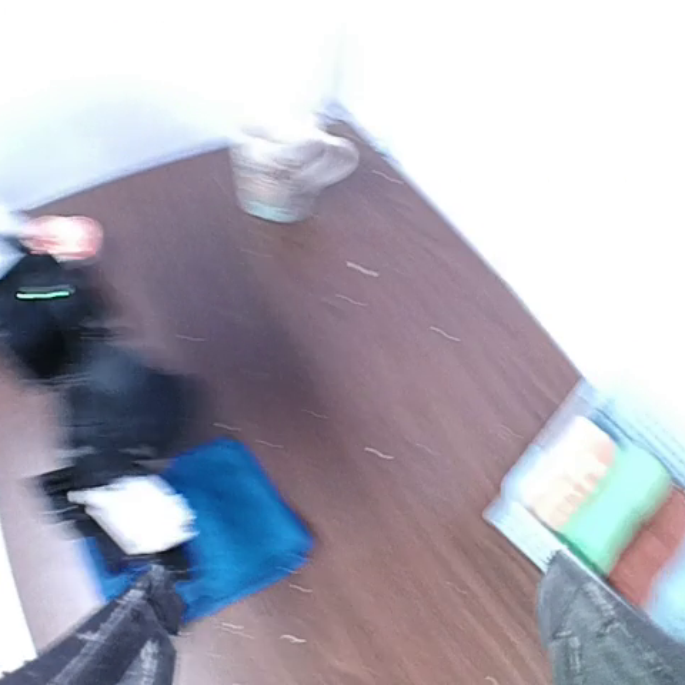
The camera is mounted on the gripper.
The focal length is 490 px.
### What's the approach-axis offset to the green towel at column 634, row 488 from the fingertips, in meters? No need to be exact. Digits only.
0.26

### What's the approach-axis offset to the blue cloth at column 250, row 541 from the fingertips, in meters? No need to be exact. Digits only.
0.24

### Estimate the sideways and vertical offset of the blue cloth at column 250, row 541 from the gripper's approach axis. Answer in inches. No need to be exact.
left: 4, then down: 10

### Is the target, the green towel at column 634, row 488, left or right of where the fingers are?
right

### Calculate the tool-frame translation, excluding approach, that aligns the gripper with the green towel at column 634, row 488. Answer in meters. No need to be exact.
right: 0.28, then down: 0.22

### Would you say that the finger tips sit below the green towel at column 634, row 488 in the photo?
yes

